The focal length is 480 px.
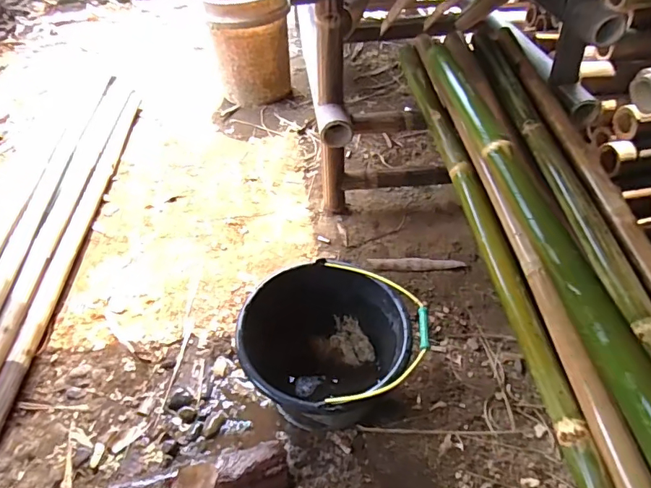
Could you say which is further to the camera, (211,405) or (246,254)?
(246,254)

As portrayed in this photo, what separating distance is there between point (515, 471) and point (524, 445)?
5.3 centimetres

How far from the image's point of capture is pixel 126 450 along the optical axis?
828mm

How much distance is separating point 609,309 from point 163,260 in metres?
0.944

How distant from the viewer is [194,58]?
202.5cm

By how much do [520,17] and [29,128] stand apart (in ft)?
5.597

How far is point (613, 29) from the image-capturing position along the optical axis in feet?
2.880

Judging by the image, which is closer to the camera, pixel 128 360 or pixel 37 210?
pixel 128 360

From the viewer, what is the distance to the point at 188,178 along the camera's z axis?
4.558 ft

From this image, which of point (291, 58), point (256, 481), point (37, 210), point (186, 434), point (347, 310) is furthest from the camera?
point (291, 58)

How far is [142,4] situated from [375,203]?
2.023 meters

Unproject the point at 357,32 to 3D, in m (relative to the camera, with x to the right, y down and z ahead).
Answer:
(0.088, -0.598, 1.316)

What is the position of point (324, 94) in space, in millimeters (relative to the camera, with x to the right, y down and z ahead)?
(-3, -320, 999)

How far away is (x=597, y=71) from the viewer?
1119mm

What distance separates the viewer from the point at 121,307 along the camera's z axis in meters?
1.050

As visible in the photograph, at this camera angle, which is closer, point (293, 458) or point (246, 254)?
point (293, 458)

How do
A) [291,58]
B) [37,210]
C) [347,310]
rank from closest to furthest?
[347,310] < [37,210] < [291,58]

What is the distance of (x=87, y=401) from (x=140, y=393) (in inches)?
3.91

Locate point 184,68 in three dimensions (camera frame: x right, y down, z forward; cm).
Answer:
(-60.2, -75.2, 195.8)

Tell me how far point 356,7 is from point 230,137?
0.655 metres

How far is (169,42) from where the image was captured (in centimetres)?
214.4

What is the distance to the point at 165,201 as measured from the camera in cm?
131.1

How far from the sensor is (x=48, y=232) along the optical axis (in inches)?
42.82
